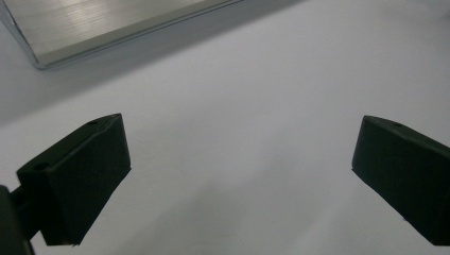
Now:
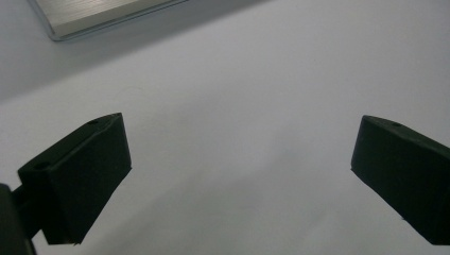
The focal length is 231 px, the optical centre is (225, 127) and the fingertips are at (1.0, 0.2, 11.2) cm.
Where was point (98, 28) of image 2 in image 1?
[83, 54]
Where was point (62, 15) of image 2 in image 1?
[46, 44]
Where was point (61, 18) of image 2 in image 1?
[45, 47]
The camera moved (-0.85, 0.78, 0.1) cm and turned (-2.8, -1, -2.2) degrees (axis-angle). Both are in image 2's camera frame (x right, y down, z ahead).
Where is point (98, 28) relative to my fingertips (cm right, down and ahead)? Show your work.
In image 1: (83, 54)
Lens distortion: small
Corrected for the turn = (83, 54) rotated by (2.8, 1, 2.2) degrees = (89, 37)
Parallax in x = 89 − 98 = -9 px, too small to triangulate
Depth ≈ 20.1 cm
Right of the camera ≈ -11.2 cm
Down from the camera ≈ -8.7 cm
From the fingertips = (right, down, depth) − fingertips = (-11.2, -8.7, 20.1) − (1.0, 0.2, 11.2) = (-12.2, -8.9, 8.9) cm
Would the fingertips close on that exact spot? no
